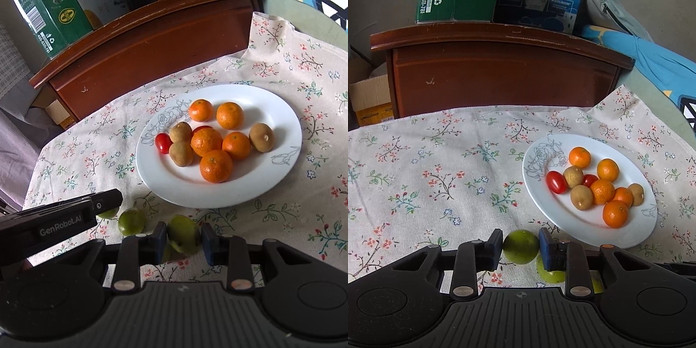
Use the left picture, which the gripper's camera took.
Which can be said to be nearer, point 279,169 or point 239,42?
point 279,169

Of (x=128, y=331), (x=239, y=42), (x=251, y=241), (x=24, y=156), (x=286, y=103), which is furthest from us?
(x=24, y=156)

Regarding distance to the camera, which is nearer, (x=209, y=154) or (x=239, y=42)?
(x=209, y=154)

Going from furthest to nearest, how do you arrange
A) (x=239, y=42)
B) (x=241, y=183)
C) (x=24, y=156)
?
(x=24, y=156)
(x=239, y=42)
(x=241, y=183)

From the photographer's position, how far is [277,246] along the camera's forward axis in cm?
7.6

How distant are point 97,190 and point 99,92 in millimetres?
225

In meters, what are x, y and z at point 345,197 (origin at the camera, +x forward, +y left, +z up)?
(0.137, -0.163, -0.021)

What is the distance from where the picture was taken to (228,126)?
22.3cm

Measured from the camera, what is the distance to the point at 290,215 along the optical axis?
6.05 inches

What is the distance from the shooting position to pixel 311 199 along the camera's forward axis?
0.153m

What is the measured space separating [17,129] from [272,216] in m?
0.651

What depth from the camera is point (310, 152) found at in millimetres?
176

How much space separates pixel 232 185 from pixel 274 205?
0.045 m

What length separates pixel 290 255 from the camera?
70mm

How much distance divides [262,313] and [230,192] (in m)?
0.142

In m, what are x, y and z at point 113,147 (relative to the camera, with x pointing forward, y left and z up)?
(0.307, 0.098, 0.043)

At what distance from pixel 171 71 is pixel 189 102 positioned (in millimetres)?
124

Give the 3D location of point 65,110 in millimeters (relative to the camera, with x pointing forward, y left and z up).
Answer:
(512, 328, 190)

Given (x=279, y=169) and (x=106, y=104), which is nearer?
(x=279, y=169)

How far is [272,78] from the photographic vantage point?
27.3 cm

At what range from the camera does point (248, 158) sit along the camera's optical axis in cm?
20.0

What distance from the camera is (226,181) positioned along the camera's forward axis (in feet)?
0.630

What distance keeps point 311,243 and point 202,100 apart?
8.23 inches
